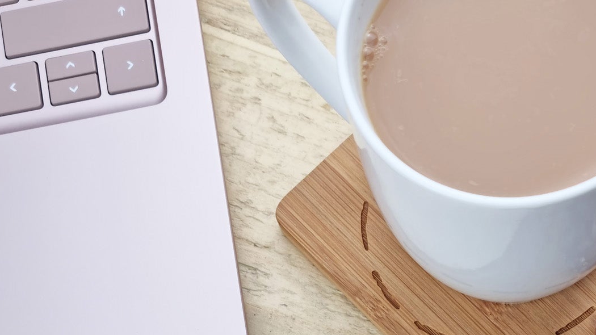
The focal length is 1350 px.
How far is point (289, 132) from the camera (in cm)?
45.2
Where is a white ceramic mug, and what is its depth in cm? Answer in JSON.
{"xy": [435, 207], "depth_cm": 35.0}
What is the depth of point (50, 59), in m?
0.42
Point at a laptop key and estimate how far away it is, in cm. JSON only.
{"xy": [75, 22], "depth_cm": 42.4}
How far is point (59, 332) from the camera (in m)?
0.43
